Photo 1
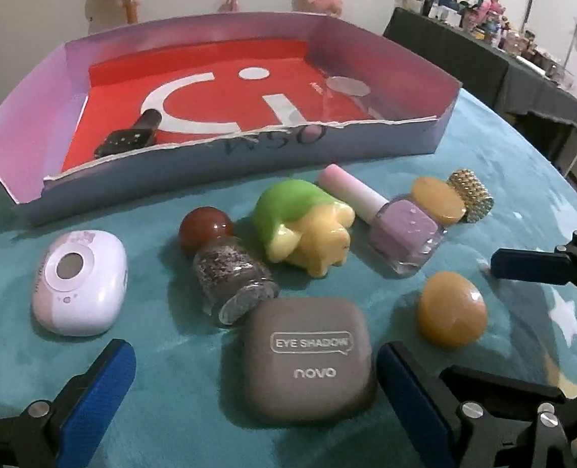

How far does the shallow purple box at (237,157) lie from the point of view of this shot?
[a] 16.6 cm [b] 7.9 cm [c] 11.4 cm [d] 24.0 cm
[a] 16.6 cm
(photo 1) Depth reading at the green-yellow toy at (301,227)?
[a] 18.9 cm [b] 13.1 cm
[b] 13.1 cm
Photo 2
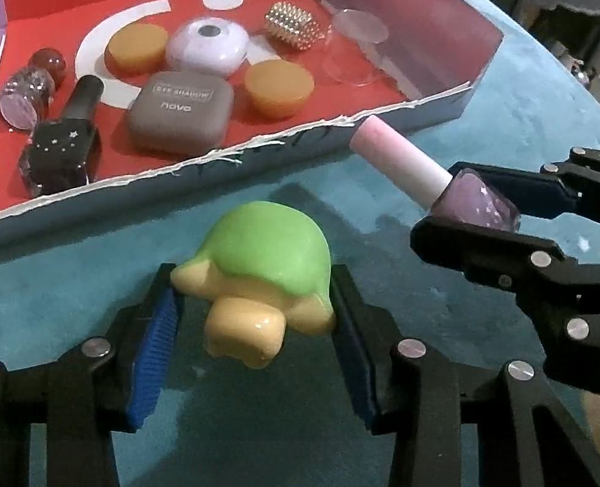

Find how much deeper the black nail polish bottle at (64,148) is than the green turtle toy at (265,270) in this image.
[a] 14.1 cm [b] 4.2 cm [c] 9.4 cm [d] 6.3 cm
[b] 4.2 cm
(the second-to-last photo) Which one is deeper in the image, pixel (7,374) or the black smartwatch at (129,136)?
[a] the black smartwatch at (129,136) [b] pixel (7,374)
[a] the black smartwatch at (129,136)
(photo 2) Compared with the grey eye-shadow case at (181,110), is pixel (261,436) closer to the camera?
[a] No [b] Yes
[b] Yes
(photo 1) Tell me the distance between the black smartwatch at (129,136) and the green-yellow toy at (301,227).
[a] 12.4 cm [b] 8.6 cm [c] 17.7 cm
[a] 12.4 cm
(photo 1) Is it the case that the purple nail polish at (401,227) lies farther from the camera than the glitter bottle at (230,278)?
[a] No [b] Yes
[b] Yes
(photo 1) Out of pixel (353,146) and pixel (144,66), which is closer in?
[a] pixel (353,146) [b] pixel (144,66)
[a] pixel (353,146)
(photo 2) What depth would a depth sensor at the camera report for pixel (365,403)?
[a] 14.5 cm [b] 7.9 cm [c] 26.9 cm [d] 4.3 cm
[b] 7.9 cm
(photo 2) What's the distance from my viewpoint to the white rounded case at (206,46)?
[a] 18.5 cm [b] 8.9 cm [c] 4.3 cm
[a] 18.5 cm
